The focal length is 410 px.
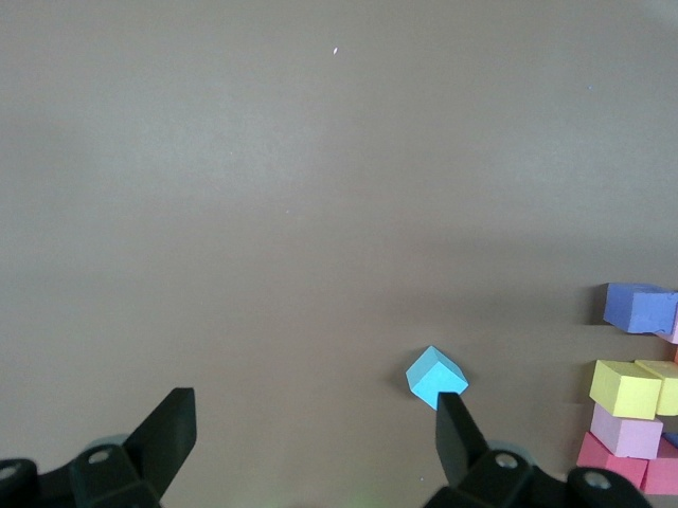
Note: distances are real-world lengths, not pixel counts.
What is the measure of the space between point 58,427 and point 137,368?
0.590 feet

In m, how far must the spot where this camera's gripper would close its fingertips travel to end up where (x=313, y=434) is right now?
0.563

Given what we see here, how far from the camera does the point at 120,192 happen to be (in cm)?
61.7

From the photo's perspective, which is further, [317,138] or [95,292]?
[95,292]

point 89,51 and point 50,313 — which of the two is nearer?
point 89,51

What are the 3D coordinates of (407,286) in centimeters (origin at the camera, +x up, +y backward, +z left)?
(-4.3, -62.9, -9.9)

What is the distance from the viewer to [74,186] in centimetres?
61.7

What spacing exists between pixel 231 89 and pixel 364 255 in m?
0.309

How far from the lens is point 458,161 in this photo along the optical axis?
59.5cm

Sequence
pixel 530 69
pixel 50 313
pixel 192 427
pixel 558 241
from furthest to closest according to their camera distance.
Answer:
pixel 50 313 → pixel 558 241 → pixel 530 69 → pixel 192 427

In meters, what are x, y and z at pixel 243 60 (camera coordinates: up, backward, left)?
(0.281, -0.580, 0.141)

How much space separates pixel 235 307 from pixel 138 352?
0.595 ft

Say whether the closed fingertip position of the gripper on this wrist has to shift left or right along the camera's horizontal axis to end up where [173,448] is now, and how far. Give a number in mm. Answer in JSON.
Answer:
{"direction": "left", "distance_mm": 44}

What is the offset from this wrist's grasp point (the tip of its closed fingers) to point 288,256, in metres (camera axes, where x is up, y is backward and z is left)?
(0.065, -0.462, 0.071)

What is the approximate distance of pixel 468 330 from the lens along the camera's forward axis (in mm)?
638

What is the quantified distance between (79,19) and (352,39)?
0.387 meters

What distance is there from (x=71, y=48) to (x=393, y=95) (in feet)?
1.531

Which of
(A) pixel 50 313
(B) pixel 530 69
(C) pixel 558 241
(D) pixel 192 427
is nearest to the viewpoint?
(D) pixel 192 427

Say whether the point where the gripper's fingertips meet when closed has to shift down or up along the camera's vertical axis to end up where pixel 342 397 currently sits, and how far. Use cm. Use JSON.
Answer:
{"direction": "down", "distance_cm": 16.3}

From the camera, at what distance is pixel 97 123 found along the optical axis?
600 mm

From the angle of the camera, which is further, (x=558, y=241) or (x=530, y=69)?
(x=558, y=241)

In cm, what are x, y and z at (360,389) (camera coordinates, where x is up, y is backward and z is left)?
(-21.2, -66.1, -3.0)

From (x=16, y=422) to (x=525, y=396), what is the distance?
848 mm

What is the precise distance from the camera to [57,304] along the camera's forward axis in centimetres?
65.0

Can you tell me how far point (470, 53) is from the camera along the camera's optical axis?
570mm

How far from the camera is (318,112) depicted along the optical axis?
1.933 ft

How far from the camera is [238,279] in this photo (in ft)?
2.084
